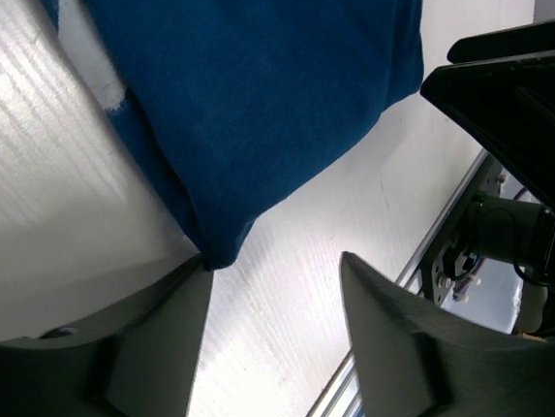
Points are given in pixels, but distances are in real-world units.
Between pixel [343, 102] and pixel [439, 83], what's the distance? 4.2 cm
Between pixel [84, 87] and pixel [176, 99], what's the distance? 2.5 cm
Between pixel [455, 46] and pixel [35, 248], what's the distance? 21.7 cm
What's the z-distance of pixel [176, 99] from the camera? 11.0 cm
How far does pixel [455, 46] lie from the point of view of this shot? 20.4 cm
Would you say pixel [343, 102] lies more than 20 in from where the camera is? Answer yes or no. No
